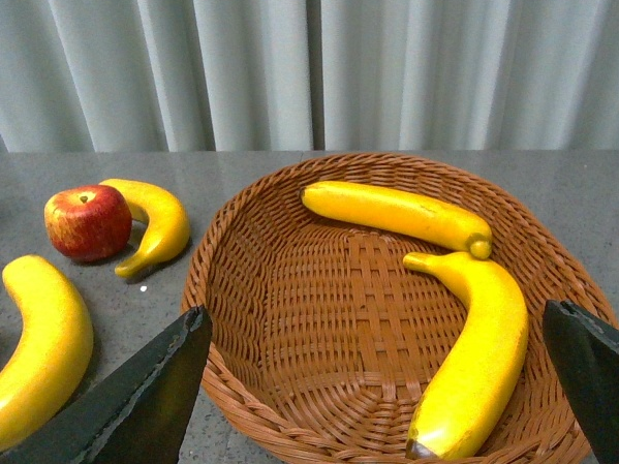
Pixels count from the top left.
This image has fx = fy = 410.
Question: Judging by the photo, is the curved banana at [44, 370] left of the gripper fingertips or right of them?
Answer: left

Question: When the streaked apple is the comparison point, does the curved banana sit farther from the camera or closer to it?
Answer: closer

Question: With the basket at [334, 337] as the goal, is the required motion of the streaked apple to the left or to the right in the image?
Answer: right

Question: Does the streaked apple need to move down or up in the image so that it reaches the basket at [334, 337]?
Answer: down

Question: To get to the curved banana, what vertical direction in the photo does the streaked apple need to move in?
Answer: down

